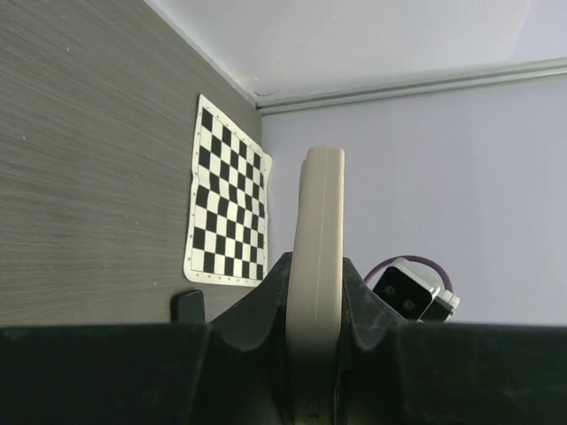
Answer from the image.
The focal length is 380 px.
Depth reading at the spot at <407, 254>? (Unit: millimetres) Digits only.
846

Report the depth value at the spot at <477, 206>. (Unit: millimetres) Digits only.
806

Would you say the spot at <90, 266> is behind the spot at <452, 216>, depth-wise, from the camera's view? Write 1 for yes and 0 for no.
0

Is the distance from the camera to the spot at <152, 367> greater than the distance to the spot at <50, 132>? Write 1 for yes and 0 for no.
0

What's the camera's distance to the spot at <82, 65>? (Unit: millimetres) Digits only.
474

